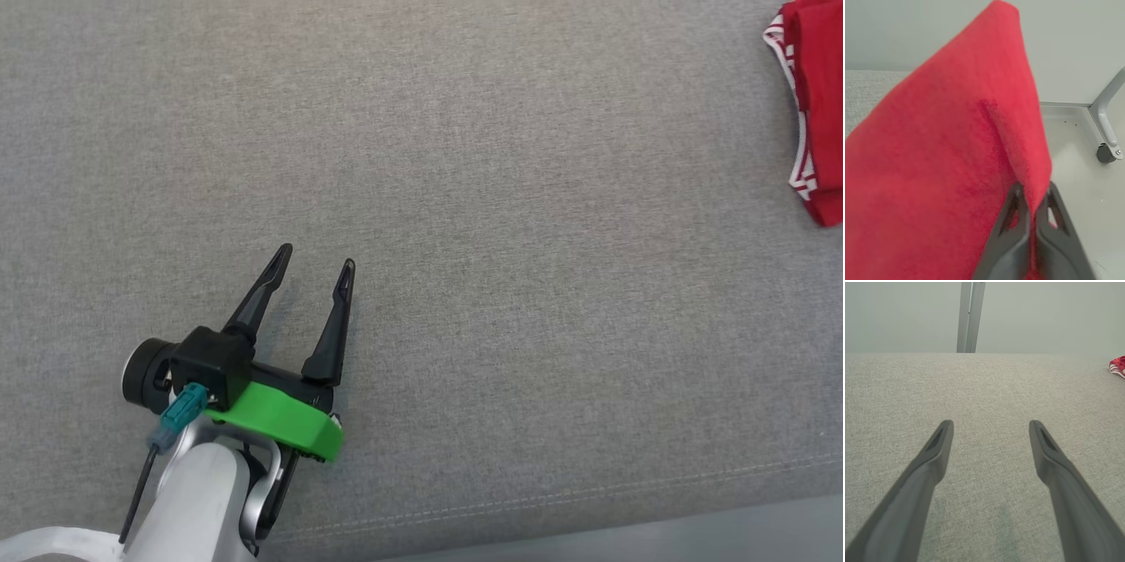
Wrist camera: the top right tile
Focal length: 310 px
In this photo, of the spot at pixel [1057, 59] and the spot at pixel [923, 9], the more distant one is the spot at pixel [1057, 59].
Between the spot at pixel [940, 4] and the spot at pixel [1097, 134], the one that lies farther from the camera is the spot at pixel [1097, 134].
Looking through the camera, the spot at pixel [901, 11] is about 591 mm away.
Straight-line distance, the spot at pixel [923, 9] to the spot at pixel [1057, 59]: 356 mm.
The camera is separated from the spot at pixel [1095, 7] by 696 mm.
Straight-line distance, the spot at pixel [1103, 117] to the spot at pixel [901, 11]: 654 mm.
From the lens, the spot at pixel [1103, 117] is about 951 mm away.
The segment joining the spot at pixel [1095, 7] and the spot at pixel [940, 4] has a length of 347 mm.
